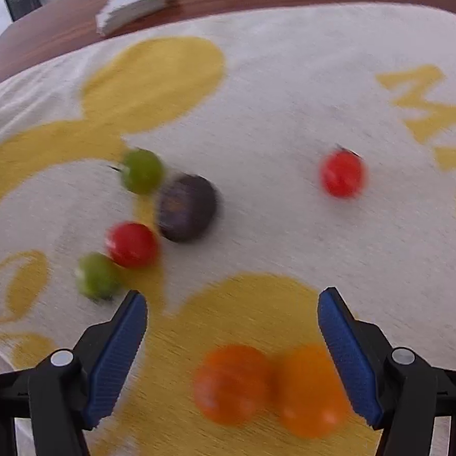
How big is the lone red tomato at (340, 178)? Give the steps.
Physical size ≈ 2.8 cm
Opposite edges: (332, 196), (354, 152)
Apparent size = sqrt((354 - 332)^2 + (196 - 152)^2) = 49 px
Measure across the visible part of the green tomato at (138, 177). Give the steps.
Physical size ≈ 3.0 cm
Opposite edges: (131, 192), (151, 151)
Apparent size = sqrt((151 - 131)^2 + (192 - 151)^2) = 46 px
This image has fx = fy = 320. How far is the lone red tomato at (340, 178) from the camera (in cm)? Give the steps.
Depth = focal length * physical size / apparent size = 320 * 2.8 / 49 = 18.3 cm
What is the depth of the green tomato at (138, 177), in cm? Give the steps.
Depth = focal length * physical size / apparent size = 320 * 3.0 / 46 = 20.9 cm
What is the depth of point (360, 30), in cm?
25.2
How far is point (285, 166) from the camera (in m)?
0.198
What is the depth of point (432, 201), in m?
0.167
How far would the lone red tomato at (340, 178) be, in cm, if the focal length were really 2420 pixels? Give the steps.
Depth = focal length * physical size / apparent size = 2420 * 2.8 / 49 = 138.3 cm
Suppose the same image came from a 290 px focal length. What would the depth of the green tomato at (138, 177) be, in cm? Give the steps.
Depth = focal length * physical size / apparent size = 290 * 3.0 / 46 = 18.9 cm
